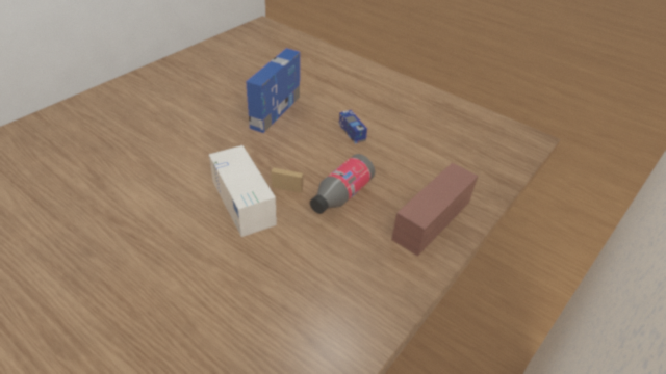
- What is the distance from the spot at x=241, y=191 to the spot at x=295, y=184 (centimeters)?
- 11.6 cm.
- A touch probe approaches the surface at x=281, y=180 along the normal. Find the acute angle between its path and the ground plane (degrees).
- 0°.
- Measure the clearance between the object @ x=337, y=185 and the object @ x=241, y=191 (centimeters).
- 6.0 cm.
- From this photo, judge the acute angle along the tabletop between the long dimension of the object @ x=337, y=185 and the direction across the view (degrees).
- 53°.
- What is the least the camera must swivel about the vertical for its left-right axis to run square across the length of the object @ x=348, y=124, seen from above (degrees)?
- 29°.
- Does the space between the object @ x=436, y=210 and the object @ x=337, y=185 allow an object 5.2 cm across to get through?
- Yes.
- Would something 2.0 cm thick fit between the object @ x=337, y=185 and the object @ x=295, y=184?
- Yes.
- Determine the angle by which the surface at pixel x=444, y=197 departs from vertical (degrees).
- 89°.
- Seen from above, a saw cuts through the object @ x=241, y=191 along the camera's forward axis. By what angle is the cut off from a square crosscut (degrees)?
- 62°.
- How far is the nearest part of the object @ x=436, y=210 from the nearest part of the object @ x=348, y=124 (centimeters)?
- 19.1 cm.
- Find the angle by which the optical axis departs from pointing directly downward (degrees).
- 47°.
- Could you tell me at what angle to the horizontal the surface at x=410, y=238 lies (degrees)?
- 90°.
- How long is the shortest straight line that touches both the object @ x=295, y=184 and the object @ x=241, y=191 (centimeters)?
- 2.9 cm.
